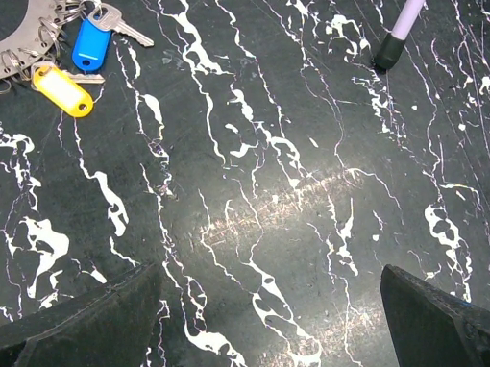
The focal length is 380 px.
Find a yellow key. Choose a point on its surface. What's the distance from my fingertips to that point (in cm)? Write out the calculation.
Where the fingertips would meet: pixel (270, 274), depth ≈ 14.9 cm
Yellow key: pixel (50, 81), depth ≈ 28.5 cm
Ahead = object depth − fingertip depth = 28.5 − 14.9 = 13.6 cm
Right of the fingertips ≈ -17.0 cm
Down from the fingertips ≈ -13.1 cm
Straight-line distance = √(ahead² + right² + down²) = √(13.6² + (-17.0)² + (-13.1)²) = 25.4 cm
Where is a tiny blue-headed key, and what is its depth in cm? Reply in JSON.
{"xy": [88, 51], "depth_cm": 29.2}
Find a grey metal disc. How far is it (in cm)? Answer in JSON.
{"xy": [18, 37], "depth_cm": 28.6}
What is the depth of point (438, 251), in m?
0.324
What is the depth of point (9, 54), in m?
0.283
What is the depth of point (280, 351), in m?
0.291
